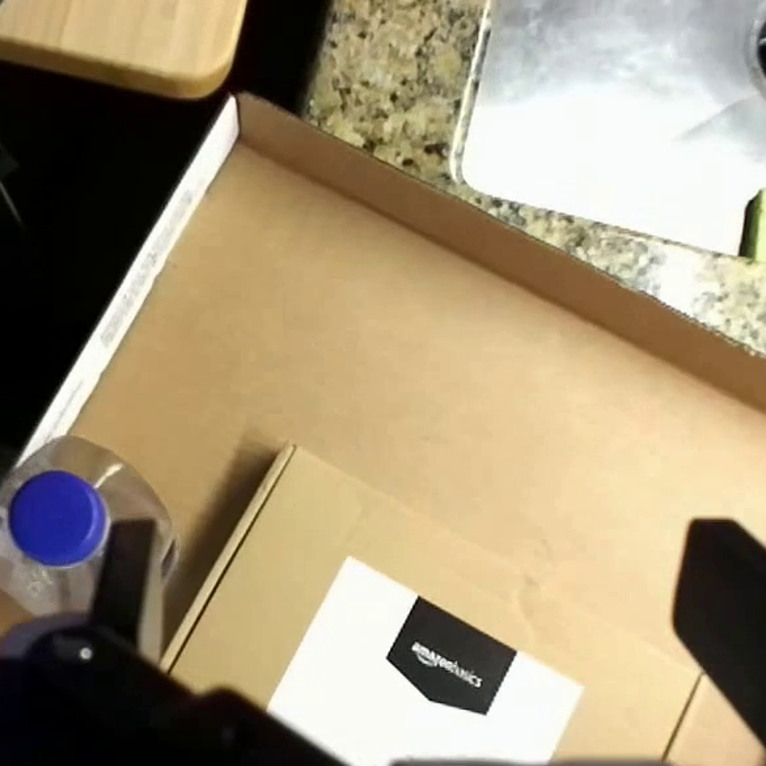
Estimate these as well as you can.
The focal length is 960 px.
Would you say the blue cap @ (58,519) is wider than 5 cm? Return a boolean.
false
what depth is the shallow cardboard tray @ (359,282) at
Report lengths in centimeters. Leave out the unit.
51.2
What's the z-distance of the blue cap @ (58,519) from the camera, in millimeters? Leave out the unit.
302
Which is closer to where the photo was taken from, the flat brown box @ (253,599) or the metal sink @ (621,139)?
flat brown box
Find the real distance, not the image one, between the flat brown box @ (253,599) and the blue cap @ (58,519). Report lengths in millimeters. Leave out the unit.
170
